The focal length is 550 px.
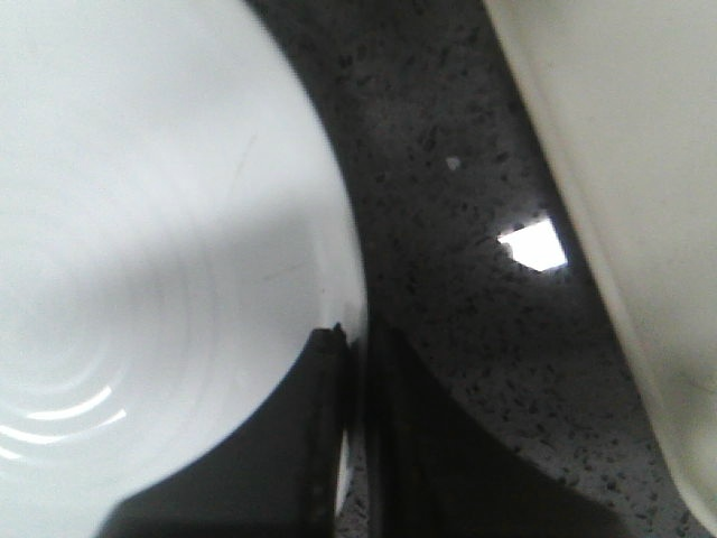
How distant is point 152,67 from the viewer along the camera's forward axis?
120 mm

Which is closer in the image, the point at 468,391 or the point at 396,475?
the point at 396,475

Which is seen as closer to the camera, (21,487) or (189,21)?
(189,21)

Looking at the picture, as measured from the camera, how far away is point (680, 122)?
108 mm

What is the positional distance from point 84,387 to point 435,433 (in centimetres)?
9.9

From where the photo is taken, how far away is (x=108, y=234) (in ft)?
0.422

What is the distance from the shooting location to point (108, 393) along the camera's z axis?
13.5cm

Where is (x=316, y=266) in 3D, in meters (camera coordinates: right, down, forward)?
(-0.010, 0.005, 0.123)

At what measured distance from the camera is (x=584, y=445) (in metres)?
0.123

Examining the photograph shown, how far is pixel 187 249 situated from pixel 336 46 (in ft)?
0.185

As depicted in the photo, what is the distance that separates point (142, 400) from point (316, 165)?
0.236ft

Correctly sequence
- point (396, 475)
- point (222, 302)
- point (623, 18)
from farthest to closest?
point (222, 302) → point (623, 18) → point (396, 475)

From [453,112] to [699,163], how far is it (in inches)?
1.93

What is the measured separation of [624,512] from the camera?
12.3cm

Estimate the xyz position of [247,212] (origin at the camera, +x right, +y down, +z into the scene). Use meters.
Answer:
(-0.025, -0.007, 0.123)

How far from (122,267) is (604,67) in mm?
113

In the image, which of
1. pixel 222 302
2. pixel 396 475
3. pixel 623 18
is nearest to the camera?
pixel 396 475

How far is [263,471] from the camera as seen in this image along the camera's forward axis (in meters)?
0.063

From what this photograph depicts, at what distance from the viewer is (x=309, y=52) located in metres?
0.119

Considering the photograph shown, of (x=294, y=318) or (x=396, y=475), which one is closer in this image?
(x=396, y=475)

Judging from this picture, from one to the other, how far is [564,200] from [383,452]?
0.065 meters

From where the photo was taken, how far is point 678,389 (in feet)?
0.380

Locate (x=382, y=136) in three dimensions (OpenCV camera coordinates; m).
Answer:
(0.005, -0.024, 0.120)
